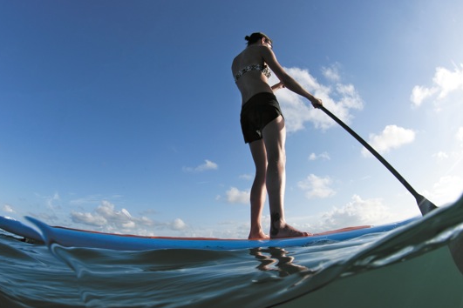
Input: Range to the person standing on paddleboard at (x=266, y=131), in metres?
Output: Approximately 3.380 m.
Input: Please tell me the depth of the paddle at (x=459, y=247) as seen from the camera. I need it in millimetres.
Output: 2015 mm from the camera.
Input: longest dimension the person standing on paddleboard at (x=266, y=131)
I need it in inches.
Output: It's 77.6 in long.
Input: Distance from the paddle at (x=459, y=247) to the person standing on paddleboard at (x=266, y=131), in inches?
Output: Just about 70.6 in.
